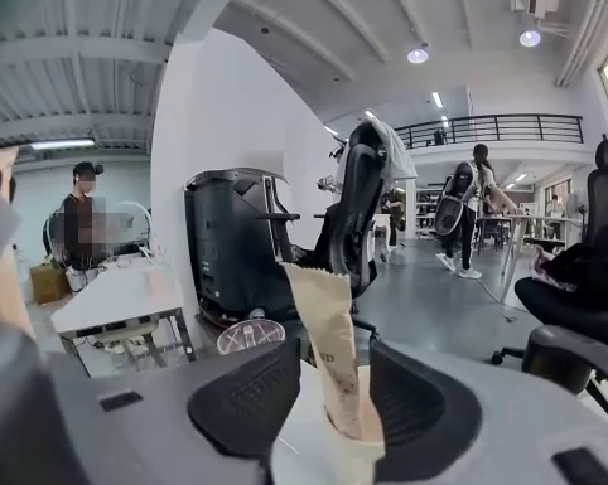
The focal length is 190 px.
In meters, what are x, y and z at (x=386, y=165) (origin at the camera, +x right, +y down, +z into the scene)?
(0.372, -0.361, 0.790)

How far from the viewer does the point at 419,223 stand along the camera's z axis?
483.1 cm

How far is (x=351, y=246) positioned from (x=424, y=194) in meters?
5.122

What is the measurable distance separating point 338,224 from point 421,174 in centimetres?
536.7

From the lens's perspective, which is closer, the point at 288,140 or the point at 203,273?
the point at 203,273

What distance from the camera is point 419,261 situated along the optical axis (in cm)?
270.7

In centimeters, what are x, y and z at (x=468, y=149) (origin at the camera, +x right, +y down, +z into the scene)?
(383.9, -231.8, 327.1)

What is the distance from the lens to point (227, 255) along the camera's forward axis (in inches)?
45.70

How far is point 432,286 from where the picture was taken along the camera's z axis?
167.8 cm

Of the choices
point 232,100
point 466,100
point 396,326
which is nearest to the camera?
point 396,326

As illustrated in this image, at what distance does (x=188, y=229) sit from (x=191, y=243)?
105mm

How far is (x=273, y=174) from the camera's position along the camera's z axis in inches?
52.76

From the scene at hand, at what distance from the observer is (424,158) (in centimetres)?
414.9

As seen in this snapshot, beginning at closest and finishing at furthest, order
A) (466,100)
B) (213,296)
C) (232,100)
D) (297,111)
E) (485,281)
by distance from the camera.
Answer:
(213,296)
(485,281)
(232,100)
(297,111)
(466,100)

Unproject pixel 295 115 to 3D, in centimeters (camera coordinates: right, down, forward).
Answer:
(-19.3, -216.0, 292.4)

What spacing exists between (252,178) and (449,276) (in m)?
2.323

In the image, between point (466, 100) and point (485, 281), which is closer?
point (485, 281)

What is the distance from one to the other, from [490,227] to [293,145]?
3.885 meters

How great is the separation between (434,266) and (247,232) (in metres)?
2.544

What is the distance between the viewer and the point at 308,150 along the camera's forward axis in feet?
7.296

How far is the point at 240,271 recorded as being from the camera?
1185 mm

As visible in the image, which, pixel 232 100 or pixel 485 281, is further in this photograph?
pixel 232 100

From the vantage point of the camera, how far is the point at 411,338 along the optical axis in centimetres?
94.9
